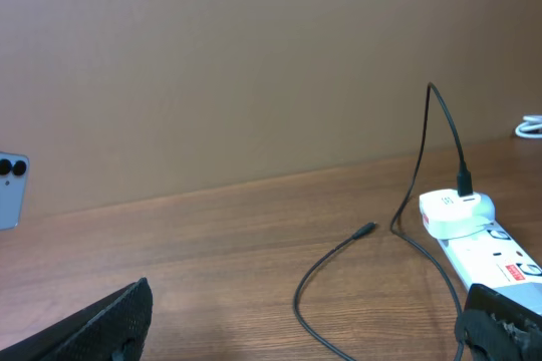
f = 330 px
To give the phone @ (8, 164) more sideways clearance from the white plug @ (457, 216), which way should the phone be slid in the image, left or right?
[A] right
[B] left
[B]
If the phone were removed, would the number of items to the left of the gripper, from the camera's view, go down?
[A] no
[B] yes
[B]
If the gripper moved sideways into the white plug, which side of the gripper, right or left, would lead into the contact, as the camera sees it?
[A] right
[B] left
[A]
